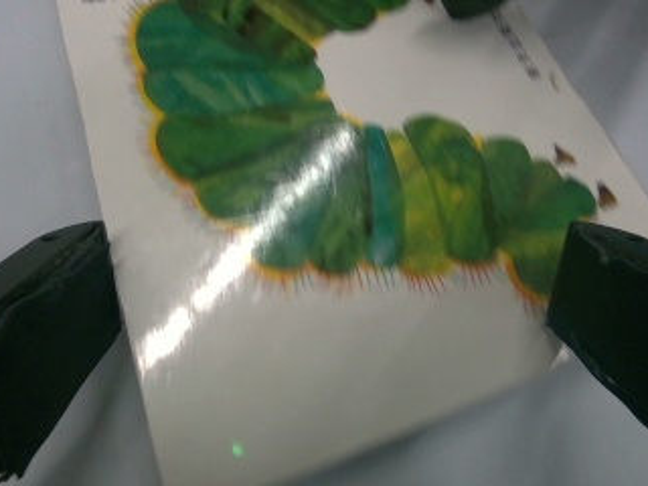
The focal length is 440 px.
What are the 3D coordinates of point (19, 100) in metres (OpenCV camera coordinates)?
(-0.082, -0.039, 0.114)

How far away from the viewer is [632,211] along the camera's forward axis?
0.104m

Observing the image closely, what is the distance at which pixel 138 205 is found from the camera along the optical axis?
0.283 feet

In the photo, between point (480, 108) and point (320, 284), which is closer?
point (320, 284)

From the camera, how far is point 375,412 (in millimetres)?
81

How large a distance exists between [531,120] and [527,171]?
0.050 feet

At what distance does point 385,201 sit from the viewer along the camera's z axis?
94 mm

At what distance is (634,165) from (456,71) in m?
0.069

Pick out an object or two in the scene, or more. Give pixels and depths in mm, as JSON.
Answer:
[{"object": "book", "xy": [333, 385], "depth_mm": 81}]

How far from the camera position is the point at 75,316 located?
6.9 cm

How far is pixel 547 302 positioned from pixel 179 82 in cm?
9.3

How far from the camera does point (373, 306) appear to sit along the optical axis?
3.39 inches

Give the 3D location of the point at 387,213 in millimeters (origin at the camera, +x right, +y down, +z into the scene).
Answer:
(13, -6, 93)

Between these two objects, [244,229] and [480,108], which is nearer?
[244,229]

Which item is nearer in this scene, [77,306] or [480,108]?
[77,306]

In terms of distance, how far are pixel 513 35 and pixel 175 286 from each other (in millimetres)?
111

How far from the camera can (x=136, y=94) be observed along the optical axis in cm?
9.5

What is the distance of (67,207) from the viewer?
0.350 feet
